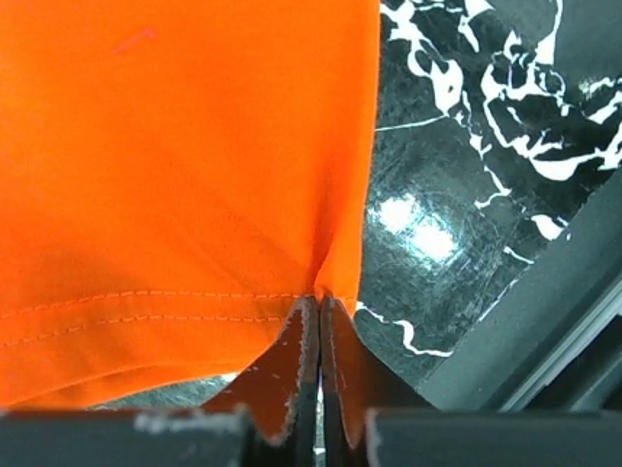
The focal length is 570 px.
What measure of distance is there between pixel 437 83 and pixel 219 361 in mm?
90

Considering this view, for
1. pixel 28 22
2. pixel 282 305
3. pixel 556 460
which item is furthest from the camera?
pixel 282 305

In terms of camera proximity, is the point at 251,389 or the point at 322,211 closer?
the point at 251,389

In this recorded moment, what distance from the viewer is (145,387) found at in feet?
0.49

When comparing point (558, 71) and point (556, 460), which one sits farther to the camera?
point (558, 71)

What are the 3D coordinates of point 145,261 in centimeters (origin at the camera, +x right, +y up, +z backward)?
(-4.1, -0.7, -14.1)

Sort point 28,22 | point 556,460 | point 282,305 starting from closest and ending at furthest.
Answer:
point 556,460
point 28,22
point 282,305

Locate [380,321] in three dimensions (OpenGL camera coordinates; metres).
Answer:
(0.019, -0.024, -0.158)

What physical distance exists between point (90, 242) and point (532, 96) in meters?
0.12

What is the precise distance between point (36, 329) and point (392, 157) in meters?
0.10

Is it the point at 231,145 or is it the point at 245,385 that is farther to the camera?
the point at 231,145

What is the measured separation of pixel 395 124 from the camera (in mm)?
144

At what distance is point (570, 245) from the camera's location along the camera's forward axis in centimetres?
17.9

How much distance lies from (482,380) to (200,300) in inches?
3.93

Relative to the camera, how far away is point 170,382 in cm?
14.9

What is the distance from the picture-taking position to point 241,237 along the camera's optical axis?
0.462 feet

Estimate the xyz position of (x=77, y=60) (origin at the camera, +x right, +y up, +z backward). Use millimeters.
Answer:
(-51, 38, -126)

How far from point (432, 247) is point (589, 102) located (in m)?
0.06

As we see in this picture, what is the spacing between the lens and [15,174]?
0.427ft

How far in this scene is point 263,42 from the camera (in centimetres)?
13.0

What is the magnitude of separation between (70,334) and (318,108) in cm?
8.3

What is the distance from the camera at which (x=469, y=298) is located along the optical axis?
160 mm

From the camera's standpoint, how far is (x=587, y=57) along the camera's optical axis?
0.15 m
